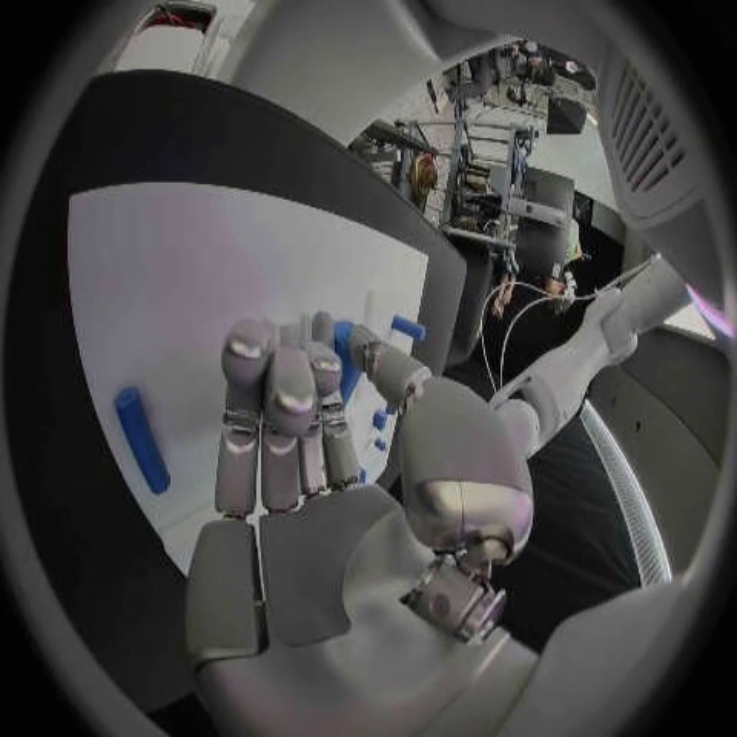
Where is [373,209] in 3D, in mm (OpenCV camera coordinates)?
(12, -125, 182)

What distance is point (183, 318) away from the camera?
0.085 metres

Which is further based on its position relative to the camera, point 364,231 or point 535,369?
point 535,369

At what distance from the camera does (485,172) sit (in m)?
0.916

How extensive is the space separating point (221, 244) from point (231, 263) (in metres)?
0.010

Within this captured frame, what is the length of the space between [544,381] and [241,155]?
0.445 metres

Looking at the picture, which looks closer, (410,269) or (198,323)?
(198,323)

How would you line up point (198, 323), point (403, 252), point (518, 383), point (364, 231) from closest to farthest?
point (198, 323) → point (364, 231) → point (403, 252) → point (518, 383)

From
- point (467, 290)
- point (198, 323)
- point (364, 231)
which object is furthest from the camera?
point (467, 290)

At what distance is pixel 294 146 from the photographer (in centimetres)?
10.2

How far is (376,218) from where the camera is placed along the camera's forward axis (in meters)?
0.189

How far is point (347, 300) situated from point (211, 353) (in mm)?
122

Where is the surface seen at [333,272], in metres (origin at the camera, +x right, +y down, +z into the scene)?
(-0.023, -0.063, 0.165)

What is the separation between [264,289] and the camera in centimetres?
12.1

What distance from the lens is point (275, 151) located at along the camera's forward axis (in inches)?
3.72

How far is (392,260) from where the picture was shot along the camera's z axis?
0.229 m

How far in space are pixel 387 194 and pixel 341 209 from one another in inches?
2.81

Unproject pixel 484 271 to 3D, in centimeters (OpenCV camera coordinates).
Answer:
(83.0, -52.2, 119.7)

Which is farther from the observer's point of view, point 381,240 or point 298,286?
point 381,240

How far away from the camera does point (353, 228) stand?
0.168m

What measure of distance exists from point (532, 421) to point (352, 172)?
13.94 inches

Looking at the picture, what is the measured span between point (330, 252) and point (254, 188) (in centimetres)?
7.3

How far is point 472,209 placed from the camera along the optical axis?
3.455ft
